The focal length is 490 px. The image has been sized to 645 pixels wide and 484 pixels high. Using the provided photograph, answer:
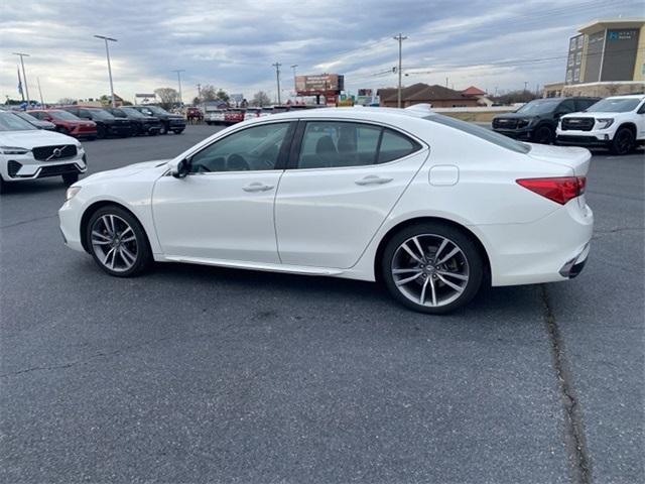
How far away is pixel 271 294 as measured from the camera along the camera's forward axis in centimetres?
436

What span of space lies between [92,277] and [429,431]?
3767mm

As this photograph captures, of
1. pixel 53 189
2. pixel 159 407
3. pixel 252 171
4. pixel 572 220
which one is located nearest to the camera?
pixel 159 407

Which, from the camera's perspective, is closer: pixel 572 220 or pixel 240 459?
pixel 240 459

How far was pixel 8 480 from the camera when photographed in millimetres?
2266

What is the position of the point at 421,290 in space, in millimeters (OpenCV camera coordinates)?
(794, 391, 3887)

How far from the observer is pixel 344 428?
2.58 meters

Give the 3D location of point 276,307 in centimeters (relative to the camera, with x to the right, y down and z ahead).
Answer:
(-39, 55, 410)

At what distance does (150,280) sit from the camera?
4754 millimetres

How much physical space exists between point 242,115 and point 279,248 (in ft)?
116

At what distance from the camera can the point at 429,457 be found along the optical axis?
2348 millimetres

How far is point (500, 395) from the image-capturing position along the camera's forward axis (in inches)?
111

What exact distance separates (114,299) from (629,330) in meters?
4.16

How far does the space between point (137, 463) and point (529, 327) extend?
9.22ft

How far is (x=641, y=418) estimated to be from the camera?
258 cm

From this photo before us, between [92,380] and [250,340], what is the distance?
1.05m

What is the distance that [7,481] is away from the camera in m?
2.26

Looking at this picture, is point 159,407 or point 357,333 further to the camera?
point 357,333

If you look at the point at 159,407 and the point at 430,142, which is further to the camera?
the point at 430,142

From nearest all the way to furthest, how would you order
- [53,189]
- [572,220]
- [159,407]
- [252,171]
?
[159,407] < [572,220] < [252,171] < [53,189]

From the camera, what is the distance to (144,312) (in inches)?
159

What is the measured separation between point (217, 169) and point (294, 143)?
0.77m

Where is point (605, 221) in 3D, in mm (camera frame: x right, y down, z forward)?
(3955, -289, 6801)
